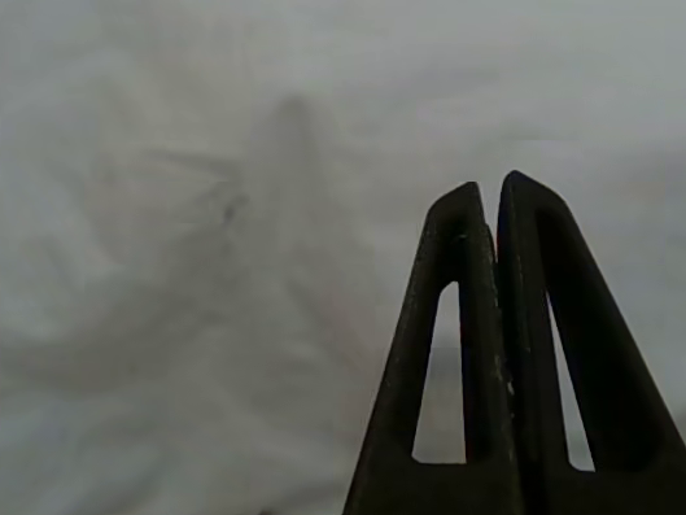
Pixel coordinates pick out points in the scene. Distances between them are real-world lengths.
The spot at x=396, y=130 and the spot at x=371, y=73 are 20 millimeters apart.
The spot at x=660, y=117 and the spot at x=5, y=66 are 241 millimeters apart.
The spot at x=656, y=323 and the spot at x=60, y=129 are 225 millimeters apart.
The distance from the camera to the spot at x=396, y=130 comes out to 272 millimeters.
